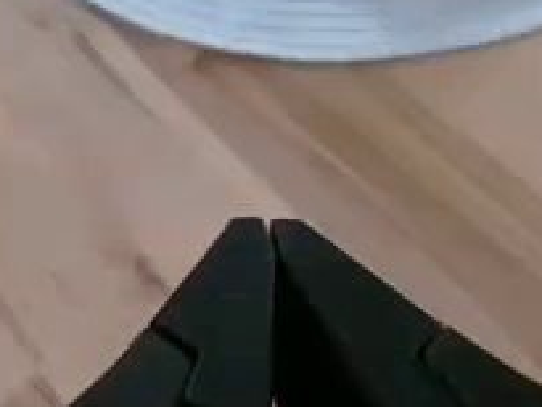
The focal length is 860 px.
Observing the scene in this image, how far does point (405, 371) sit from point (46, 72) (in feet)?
0.851

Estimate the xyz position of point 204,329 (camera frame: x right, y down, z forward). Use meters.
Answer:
(-0.006, 0.011, 0.075)

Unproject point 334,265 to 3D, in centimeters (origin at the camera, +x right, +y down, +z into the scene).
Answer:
(0.6, 0.6, 9.1)

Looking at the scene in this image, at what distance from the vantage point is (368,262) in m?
0.260

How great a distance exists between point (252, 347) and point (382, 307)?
1.5 centimetres

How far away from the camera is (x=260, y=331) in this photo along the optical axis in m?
0.075

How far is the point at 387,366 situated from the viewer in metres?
0.070

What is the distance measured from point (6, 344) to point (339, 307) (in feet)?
0.728

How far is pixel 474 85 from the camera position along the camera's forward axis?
0.267 meters

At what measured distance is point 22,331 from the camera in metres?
0.278

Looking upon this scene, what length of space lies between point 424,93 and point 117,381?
21.8 centimetres

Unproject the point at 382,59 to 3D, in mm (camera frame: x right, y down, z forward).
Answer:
(35, -47, 275)

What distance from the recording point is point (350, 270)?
0.091 metres

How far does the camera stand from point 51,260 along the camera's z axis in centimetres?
28.3

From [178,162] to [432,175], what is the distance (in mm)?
81

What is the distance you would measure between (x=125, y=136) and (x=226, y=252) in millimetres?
202

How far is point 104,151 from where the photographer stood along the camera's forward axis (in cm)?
28.9

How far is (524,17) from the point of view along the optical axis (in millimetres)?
267
